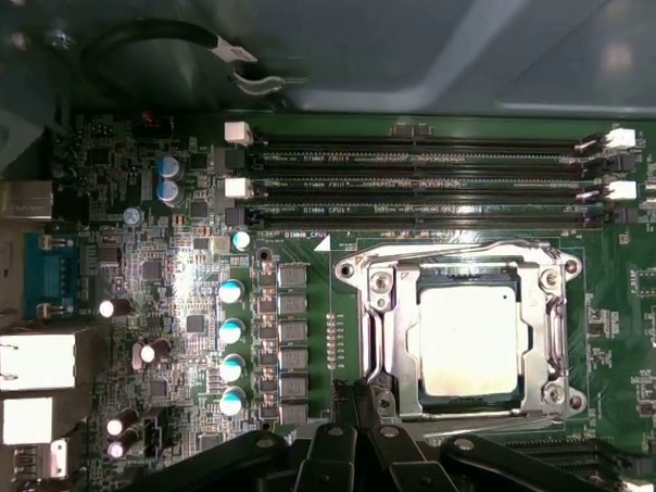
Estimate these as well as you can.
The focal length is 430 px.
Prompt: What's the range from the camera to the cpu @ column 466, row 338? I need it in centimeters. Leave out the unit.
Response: 16.7

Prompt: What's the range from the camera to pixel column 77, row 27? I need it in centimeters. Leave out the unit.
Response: 11.3

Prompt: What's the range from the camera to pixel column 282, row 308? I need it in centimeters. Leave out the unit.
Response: 16.3

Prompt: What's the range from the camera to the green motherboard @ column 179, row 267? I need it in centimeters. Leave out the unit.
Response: 16.8

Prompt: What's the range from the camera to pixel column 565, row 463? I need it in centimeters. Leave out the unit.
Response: 17.1

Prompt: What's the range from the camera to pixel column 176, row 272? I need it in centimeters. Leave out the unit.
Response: 16.7

